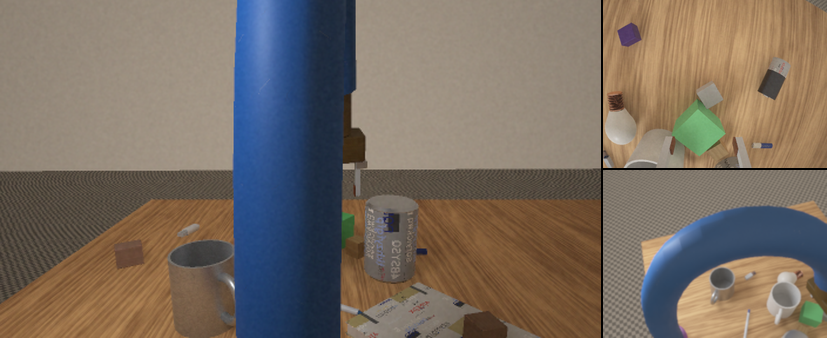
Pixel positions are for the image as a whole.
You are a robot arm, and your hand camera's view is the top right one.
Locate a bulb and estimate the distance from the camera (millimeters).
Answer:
(619,121), 169 millimeters

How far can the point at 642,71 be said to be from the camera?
0.205 m

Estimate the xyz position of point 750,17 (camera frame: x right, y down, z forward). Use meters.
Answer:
(0.058, -0.108, 0.214)

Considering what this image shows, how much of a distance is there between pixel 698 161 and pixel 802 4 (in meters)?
0.367

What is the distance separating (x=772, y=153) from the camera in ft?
0.864

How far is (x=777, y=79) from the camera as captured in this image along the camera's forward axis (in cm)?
20.2

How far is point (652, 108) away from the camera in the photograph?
21.6 centimetres

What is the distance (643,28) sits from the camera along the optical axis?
194 mm

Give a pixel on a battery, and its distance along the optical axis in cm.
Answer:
(774, 78), 20.3 cm

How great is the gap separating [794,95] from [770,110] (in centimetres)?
6.0

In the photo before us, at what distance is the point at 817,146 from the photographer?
0.285 m

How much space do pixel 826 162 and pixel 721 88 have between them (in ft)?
1.390

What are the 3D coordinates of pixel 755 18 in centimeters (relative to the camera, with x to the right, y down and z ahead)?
(6.6, -10.8, 21.5)

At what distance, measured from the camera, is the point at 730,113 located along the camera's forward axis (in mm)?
234

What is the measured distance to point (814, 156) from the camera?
0.291m

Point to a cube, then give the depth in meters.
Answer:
[629,35], 0.170 meters

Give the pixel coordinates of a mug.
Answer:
(652,155)

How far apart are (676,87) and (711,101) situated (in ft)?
0.195
